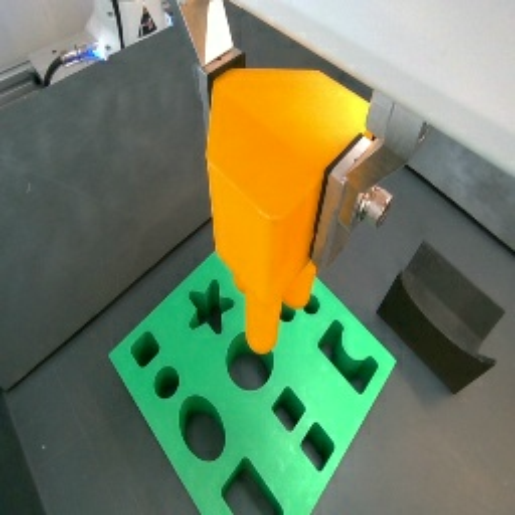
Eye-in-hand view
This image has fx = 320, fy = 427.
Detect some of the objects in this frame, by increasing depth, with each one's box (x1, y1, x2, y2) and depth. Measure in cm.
- green shape sorting board: [111, 253, 394, 515]; 32.2 cm
- black curved block: [378, 243, 503, 392]; 43.5 cm

